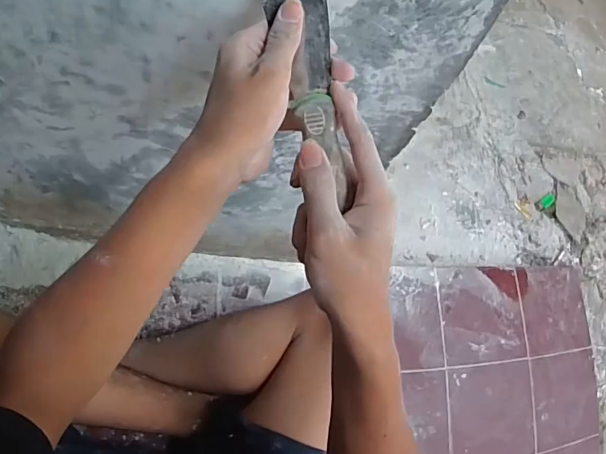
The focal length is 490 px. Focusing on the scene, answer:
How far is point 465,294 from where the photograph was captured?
92.1 centimetres

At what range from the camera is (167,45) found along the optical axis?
376 millimetres

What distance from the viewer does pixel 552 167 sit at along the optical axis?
1188 millimetres

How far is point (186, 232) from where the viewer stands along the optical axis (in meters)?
0.31

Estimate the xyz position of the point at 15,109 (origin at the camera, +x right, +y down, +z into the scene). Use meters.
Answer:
(-0.298, -0.115, 0.439)

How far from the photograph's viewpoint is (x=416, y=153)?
106.5 cm

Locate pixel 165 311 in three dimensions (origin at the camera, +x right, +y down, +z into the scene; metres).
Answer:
(-0.216, 0.140, 0.764)

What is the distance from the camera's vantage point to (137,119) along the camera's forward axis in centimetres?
46.7

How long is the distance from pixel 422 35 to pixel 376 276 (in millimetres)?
203

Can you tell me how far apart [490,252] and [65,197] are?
32.91 inches

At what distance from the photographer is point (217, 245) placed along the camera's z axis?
30.36 inches

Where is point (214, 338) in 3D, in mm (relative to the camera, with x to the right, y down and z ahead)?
(-113, 148, 630)

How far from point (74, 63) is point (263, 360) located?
16.19 inches

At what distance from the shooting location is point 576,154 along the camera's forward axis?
1.24m

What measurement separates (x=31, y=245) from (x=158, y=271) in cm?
53.4

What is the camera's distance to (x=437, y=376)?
0.84 meters
